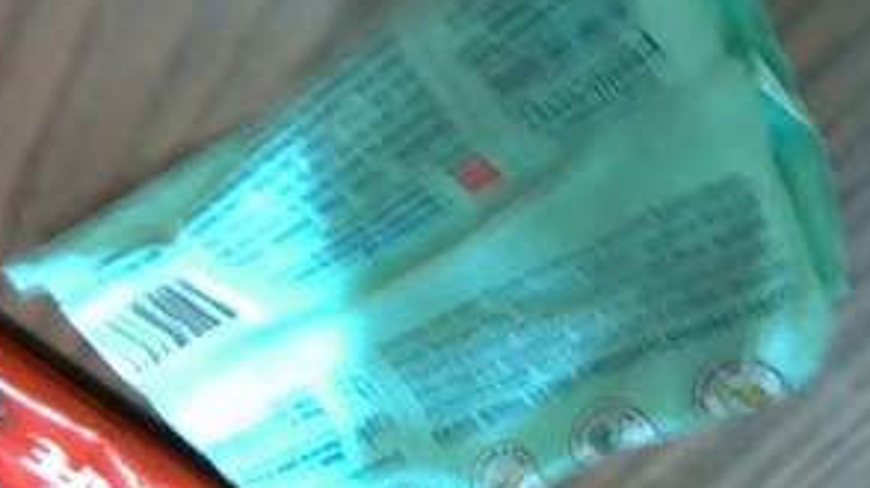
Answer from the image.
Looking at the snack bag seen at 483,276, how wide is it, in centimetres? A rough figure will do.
about 7 centimetres
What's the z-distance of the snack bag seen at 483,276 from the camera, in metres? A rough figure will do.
about 0.13 metres
